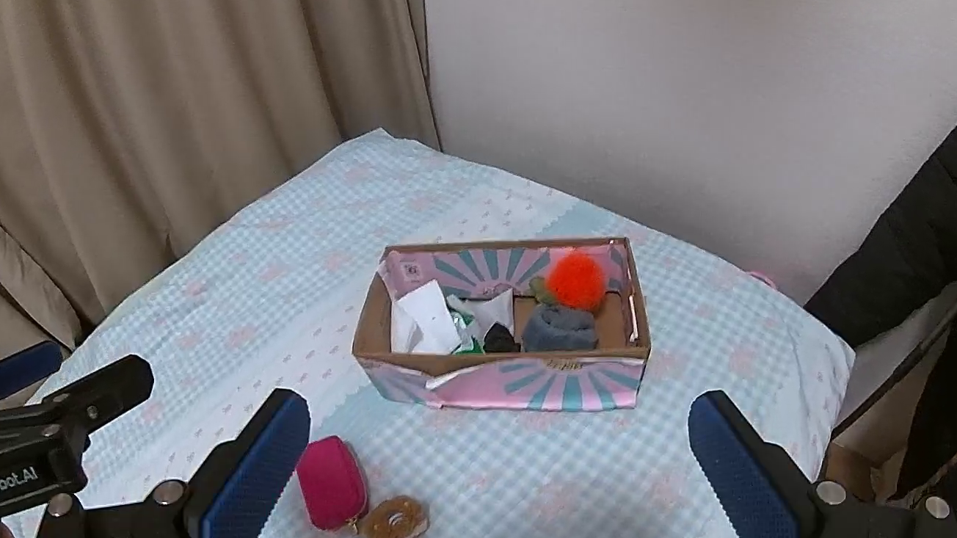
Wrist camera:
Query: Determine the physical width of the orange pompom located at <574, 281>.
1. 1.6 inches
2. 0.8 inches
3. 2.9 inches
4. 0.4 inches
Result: 3. 2.9 inches
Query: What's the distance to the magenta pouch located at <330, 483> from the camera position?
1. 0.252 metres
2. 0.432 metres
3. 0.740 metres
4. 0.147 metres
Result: 2. 0.432 metres
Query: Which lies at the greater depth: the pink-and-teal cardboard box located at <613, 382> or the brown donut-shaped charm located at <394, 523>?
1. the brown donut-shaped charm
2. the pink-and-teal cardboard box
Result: 2. the pink-and-teal cardboard box
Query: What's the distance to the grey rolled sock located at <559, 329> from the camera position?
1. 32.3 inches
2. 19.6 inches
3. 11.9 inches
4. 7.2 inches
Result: 2. 19.6 inches
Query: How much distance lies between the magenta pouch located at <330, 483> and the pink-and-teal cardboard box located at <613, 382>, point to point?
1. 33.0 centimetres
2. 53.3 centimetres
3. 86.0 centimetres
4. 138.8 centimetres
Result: 1. 33.0 centimetres
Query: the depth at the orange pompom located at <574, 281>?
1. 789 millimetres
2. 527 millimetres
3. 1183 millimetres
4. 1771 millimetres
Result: 2. 527 millimetres
